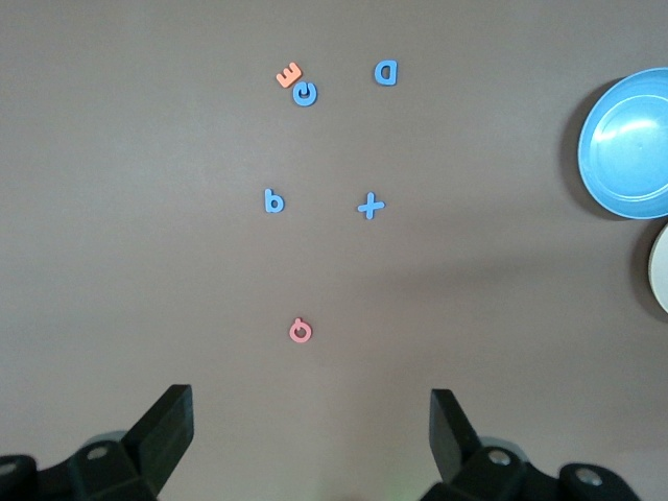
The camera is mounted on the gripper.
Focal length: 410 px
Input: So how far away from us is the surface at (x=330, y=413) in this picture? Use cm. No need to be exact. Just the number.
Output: 65
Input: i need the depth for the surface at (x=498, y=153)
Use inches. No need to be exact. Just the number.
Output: 22
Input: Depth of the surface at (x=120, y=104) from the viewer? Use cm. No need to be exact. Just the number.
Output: 57
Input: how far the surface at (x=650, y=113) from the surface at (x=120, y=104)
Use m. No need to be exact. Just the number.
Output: 0.74
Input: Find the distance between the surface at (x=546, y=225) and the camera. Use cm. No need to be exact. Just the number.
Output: 59
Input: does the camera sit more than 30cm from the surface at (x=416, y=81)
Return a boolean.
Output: True
